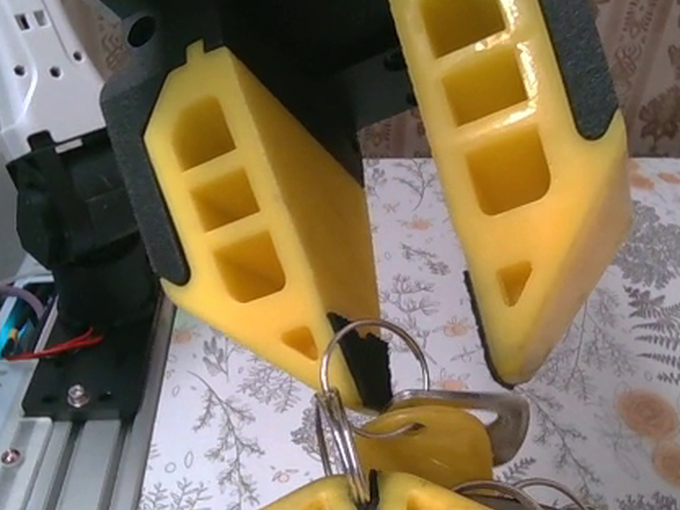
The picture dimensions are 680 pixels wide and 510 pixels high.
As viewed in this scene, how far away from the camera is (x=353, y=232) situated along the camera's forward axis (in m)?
0.131

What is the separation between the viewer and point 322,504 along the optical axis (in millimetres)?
82

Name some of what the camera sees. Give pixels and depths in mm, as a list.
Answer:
- yellow key [428, 445]: 112 mm

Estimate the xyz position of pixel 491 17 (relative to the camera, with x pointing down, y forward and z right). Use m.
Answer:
(-0.035, 0.094, 0.022)

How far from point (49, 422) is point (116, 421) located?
0.041 meters

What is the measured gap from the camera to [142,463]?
379 mm

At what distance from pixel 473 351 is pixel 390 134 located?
1.210 feet

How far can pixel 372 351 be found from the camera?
113 millimetres

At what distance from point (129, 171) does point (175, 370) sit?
347mm

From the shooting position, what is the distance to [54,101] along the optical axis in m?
0.366

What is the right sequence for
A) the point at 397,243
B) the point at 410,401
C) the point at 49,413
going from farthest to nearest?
the point at 397,243
the point at 49,413
the point at 410,401

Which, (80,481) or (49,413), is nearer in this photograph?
(80,481)

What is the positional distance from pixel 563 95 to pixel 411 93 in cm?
7.1

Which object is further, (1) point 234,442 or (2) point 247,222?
(1) point 234,442

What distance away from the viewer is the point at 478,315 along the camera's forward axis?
0.309 feet

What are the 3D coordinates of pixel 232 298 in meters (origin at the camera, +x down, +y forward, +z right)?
(0.007, 0.104, -0.017)

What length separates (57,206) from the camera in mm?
366

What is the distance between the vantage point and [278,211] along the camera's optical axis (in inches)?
4.01
